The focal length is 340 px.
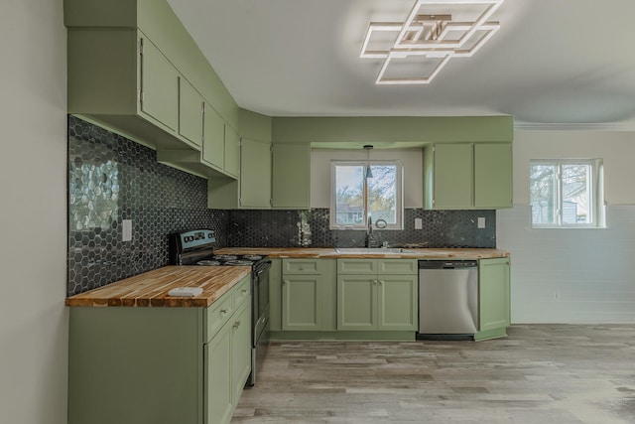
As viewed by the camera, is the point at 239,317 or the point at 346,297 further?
the point at 346,297

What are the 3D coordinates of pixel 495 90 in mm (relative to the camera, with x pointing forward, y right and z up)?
(3096, 1603, 1090)

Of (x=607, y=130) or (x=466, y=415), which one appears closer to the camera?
(x=466, y=415)

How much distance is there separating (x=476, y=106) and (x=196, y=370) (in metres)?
3.43

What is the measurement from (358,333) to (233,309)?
5.95 ft

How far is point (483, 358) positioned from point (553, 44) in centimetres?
253

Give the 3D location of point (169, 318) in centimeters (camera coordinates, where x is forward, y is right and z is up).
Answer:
(159, -69, -49)

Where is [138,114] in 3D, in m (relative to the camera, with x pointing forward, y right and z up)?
(1.58, -0.82, 0.45)

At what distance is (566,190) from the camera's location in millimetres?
4168

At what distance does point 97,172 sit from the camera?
1.82 meters

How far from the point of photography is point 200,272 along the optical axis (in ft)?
7.65

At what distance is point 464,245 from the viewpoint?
409cm

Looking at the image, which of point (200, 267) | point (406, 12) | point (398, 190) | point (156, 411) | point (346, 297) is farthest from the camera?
point (398, 190)

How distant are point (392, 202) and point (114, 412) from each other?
3.37 metres

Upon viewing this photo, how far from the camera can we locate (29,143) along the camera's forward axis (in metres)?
1.37

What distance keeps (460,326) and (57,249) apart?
339 centimetres

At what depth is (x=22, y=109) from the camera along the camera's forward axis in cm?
134

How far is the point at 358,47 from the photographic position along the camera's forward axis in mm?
2314

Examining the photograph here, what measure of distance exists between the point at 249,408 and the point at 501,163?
346 cm

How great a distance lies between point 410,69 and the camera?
105 inches

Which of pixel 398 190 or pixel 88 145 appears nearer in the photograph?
pixel 88 145

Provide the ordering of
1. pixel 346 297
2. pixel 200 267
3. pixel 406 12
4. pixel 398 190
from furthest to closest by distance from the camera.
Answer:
pixel 398 190 > pixel 346 297 > pixel 200 267 > pixel 406 12

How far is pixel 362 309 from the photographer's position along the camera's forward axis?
11.4 feet
